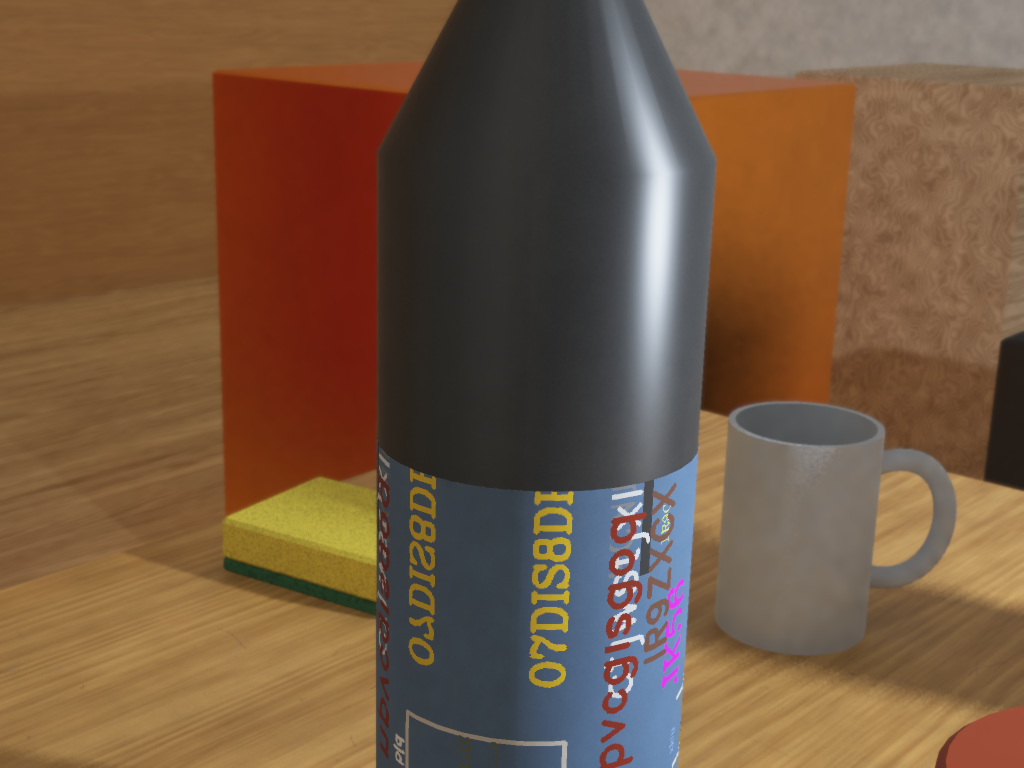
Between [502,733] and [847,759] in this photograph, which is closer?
[502,733]

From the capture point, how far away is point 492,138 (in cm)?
34.2

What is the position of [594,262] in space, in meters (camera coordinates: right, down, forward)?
(0.019, -0.029, 0.345)

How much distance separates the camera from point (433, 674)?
38.2 cm

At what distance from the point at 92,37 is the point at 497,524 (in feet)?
12.384

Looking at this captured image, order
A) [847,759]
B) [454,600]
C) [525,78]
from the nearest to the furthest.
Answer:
[525,78] → [454,600] → [847,759]

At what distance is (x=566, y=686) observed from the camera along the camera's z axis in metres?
0.375

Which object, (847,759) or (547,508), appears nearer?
(547,508)

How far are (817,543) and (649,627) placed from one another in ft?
0.801

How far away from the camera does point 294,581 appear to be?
0.670 meters

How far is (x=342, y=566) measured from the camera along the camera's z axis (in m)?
0.652

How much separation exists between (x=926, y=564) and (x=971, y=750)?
345 mm

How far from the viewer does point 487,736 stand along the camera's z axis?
0.380 m

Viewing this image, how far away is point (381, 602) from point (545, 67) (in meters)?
0.152

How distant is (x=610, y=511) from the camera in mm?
365

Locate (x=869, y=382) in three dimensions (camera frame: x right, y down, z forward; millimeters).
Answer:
(659, -3, 2695)

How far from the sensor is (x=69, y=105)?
384.5 cm
